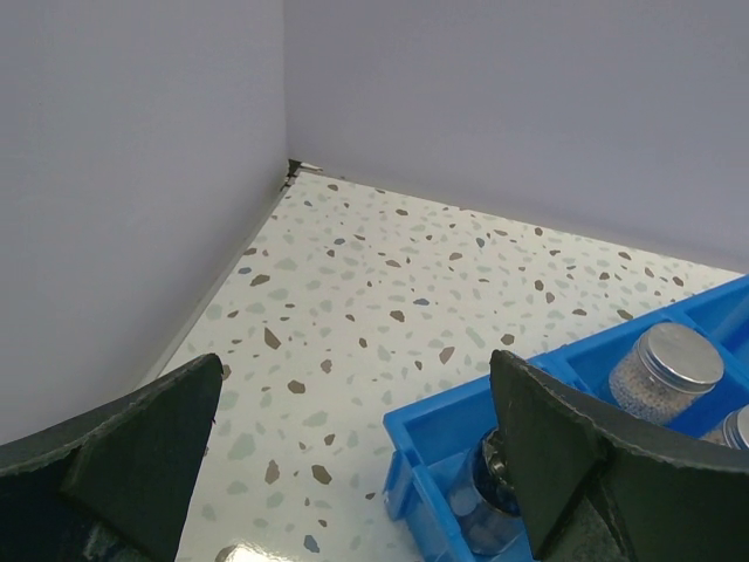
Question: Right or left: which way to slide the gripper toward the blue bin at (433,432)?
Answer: right

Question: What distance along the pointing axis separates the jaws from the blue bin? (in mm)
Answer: 71

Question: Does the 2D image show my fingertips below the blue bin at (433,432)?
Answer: no

